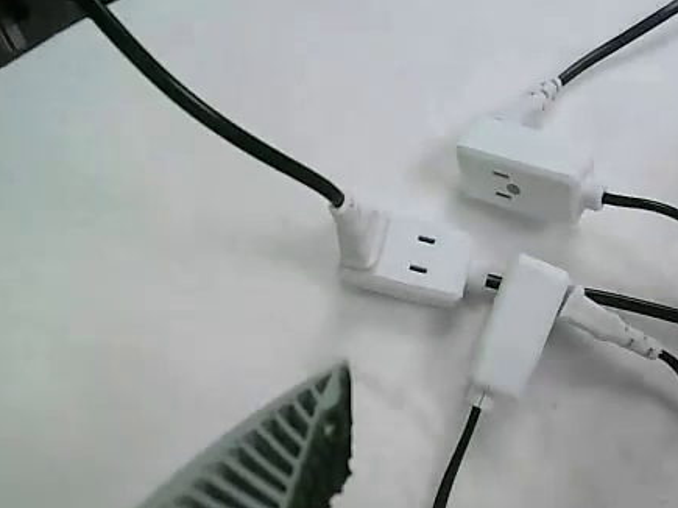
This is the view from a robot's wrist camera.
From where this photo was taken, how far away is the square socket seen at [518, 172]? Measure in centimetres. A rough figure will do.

Roughly 25 centimeters

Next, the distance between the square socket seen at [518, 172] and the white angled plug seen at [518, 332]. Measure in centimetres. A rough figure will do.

Roughly 6 centimeters

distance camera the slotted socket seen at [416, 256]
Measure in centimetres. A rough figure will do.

Roughly 26 centimeters

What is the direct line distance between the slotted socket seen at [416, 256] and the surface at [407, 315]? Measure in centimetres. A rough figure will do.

Roughly 2 centimeters

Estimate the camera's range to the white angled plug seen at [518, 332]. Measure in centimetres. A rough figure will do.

Roughly 24 centimeters

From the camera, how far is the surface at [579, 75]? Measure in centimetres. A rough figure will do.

Roughly 27 centimeters

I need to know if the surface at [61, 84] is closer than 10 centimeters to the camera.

No

